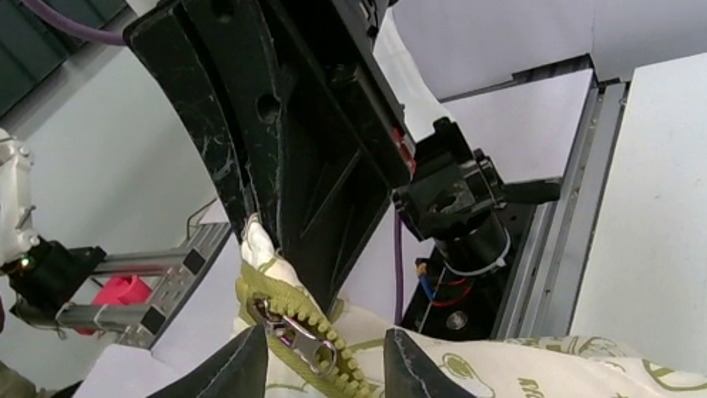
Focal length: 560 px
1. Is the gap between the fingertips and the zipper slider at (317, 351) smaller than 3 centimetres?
yes
